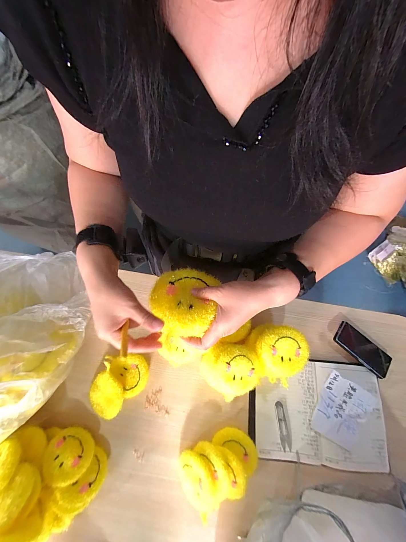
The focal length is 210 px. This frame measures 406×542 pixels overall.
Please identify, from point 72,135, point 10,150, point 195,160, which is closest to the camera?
point 195,160

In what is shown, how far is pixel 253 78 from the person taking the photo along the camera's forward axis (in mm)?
165

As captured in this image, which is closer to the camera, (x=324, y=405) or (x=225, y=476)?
(x=225, y=476)

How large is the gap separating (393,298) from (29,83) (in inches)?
86.62

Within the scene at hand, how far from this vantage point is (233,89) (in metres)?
0.173

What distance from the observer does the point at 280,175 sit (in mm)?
208

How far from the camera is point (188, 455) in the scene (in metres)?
0.526

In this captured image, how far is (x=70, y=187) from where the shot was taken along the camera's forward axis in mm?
348

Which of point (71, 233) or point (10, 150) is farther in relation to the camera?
point (71, 233)

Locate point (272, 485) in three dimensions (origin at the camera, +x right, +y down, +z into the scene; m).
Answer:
(0.185, 0.570, 0.560)

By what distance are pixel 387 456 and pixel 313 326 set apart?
0.354 m

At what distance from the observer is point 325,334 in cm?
65.1

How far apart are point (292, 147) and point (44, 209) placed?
1.294 meters

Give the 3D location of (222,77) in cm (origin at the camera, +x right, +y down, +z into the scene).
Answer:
(1.6, -15.5, 16.9)

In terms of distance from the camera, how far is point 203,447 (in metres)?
0.525

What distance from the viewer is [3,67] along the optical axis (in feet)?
2.480

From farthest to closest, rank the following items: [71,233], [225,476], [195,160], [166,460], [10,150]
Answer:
1. [71,233]
2. [10,150]
3. [166,460]
4. [225,476]
5. [195,160]

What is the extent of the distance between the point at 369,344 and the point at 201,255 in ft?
2.024

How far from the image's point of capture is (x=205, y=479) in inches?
19.28

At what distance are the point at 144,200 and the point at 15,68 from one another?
1.024 metres

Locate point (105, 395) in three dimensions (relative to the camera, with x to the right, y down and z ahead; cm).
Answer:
(-25.8, 32.8, 55.5)

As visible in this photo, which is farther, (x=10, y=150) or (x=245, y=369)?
(x=10, y=150)

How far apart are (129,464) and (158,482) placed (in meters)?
0.089
